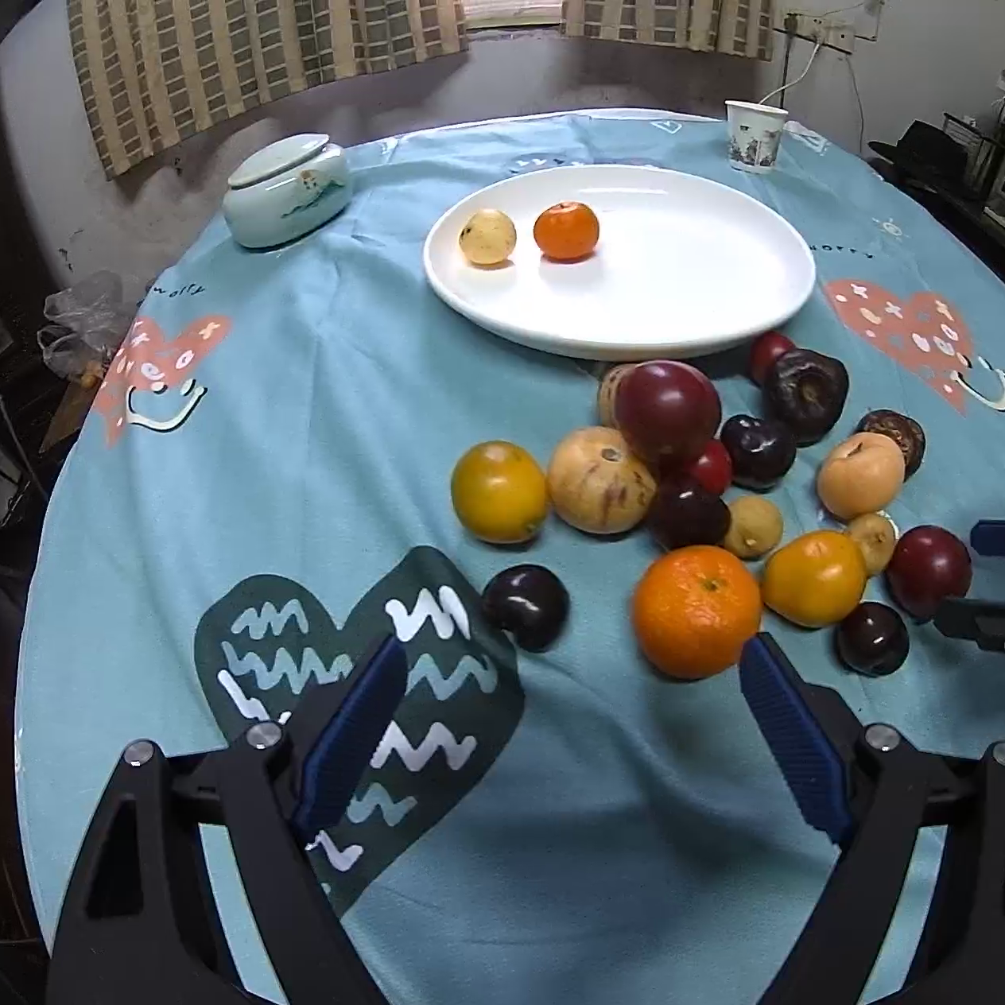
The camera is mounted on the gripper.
[INFO] the orange at 697,601 breadth: 44mm
[INFO] deeper of the paper cup and the white plate: The paper cup
[INFO] the orange at 697,601 distance to camera: 148mm
